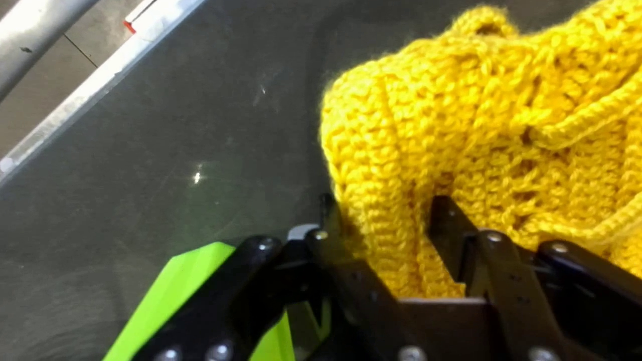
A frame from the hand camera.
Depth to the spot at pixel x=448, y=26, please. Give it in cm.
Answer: 15.9cm
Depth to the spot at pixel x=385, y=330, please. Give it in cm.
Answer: 7.5cm
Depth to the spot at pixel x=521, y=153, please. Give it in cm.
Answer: 15.4cm
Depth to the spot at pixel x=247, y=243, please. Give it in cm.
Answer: 11.8cm
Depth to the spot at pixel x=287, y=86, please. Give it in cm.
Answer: 16.2cm
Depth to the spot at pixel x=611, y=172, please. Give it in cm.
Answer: 15.7cm
